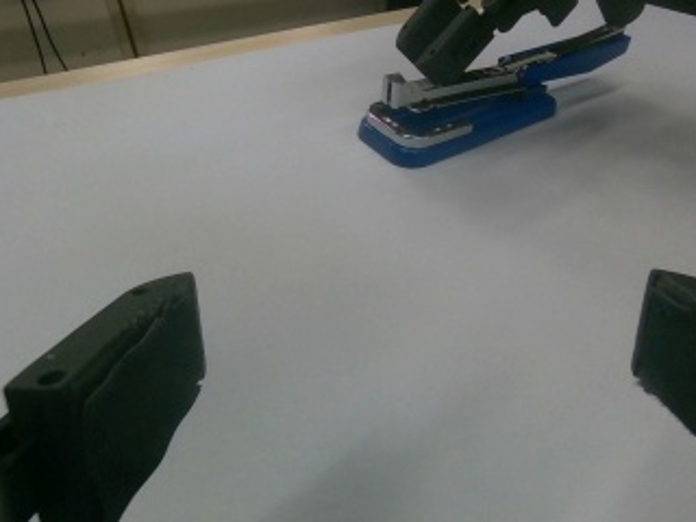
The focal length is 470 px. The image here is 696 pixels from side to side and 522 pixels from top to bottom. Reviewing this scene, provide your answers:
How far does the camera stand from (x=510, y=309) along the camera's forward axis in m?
0.19

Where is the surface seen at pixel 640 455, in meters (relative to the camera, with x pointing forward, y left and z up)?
(0.143, -0.092, -0.061)

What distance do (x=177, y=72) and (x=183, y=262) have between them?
215 mm

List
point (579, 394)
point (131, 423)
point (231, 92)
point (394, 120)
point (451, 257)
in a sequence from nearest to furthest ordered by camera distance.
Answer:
point (131, 423), point (579, 394), point (451, 257), point (394, 120), point (231, 92)

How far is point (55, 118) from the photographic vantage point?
1.009 feet

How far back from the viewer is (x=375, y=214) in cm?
23.4

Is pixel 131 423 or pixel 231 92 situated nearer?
pixel 131 423

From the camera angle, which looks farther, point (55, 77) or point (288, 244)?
point (55, 77)

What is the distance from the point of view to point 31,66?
3.876 feet

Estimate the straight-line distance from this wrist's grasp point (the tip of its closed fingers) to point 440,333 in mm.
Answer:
72

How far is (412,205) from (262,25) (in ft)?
4.94

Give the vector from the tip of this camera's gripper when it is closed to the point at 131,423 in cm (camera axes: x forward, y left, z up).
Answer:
(-4.2, 4.7, -1.6)

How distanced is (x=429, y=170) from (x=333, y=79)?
0.458 feet

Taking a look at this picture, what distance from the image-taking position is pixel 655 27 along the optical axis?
17.83 inches

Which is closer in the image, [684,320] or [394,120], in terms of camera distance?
[684,320]

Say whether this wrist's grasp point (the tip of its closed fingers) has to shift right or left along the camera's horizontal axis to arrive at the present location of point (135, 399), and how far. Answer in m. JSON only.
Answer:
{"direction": "left", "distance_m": 0.047}

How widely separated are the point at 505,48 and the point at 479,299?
311 millimetres

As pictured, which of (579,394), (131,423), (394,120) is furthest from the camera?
(394,120)

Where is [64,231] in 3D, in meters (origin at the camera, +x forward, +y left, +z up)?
(0.225, 0.132, 0.014)

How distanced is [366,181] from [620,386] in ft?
0.51

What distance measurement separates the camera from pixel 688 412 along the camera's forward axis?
0.08 m

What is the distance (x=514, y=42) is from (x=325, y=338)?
37.2cm

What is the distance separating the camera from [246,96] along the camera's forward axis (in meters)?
0.33

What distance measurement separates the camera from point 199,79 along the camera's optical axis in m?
0.35

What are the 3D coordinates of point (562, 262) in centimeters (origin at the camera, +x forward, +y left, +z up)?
(20.7, -9.6, 0.0)

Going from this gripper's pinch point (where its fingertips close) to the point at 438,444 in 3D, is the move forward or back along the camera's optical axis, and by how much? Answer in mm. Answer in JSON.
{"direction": "forward", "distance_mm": 34}

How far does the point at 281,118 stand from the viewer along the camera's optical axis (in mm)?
309
